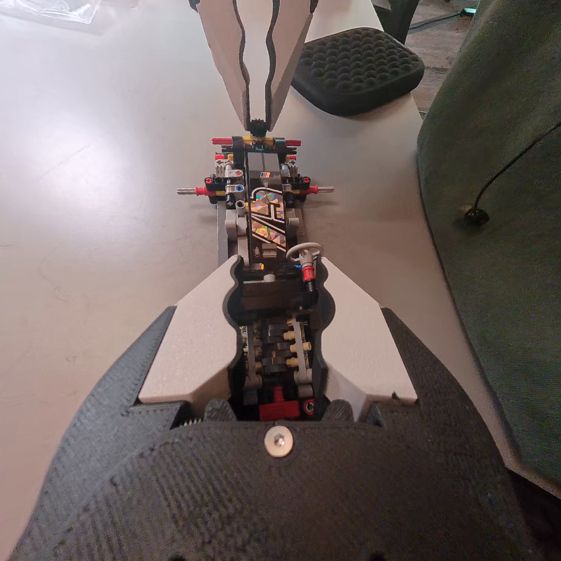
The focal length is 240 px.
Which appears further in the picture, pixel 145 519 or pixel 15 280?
pixel 15 280

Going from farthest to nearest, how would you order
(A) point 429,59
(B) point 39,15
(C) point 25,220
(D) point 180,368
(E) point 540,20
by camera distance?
(A) point 429,59
(B) point 39,15
(C) point 25,220
(E) point 540,20
(D) point 180,368

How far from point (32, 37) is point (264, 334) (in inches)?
17.95

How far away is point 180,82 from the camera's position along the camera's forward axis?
0.277 meters

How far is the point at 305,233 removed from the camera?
211 mm

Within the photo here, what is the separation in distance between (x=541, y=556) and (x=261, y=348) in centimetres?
18.2

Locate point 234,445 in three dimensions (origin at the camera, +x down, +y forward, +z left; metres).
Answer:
(0.035, 0.049, 0.010)

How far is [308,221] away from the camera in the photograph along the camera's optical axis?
0.218m

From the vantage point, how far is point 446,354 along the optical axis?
0.595 feet

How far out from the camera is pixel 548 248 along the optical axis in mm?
147

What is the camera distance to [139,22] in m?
0.317

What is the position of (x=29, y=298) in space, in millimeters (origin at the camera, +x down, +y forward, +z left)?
(13, 167, 179)

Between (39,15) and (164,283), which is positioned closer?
(164,283)

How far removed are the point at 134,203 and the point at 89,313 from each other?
100 millimetres

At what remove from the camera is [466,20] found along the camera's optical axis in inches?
86.52

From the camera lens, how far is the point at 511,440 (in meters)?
0.161

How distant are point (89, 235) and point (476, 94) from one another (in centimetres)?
33.1

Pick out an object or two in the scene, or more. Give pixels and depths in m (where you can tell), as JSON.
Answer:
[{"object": "white steering wheel", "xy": [305, 251], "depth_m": 0.146}, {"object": "gear", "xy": [258, 125], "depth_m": 0.175}, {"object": "long black lego car chassis", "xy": [267, 218], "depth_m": 0.152}, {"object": "clear plastic bag", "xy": [51, 12]}, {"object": "black dimpled cushion", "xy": [358, 69], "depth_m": 0.285}, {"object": "green upholstered chair", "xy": [500, 212], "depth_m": 0.172}]
